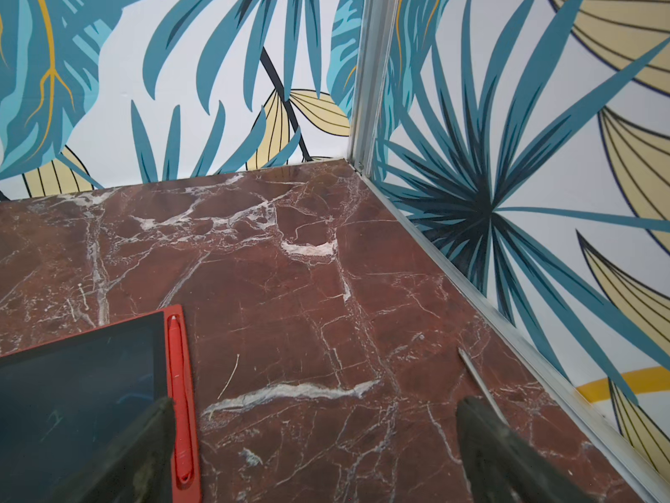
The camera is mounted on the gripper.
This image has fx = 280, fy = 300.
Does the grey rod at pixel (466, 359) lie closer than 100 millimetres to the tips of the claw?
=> Nope.
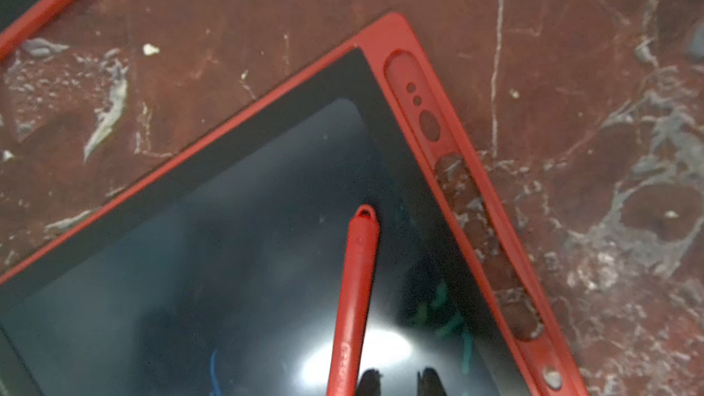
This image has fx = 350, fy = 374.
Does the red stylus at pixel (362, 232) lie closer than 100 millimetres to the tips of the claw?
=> Yep.
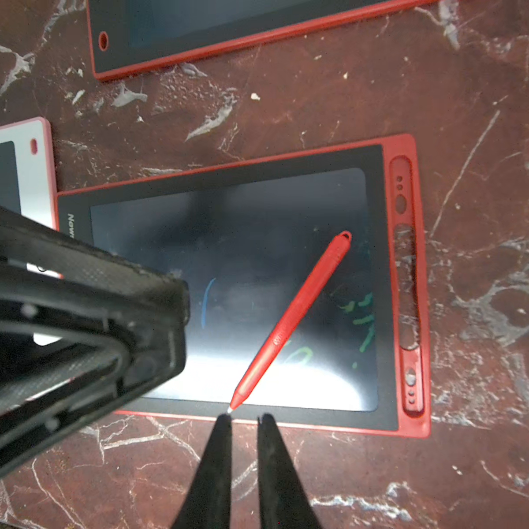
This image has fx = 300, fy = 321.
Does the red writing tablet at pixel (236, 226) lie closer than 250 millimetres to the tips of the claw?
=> Yep.
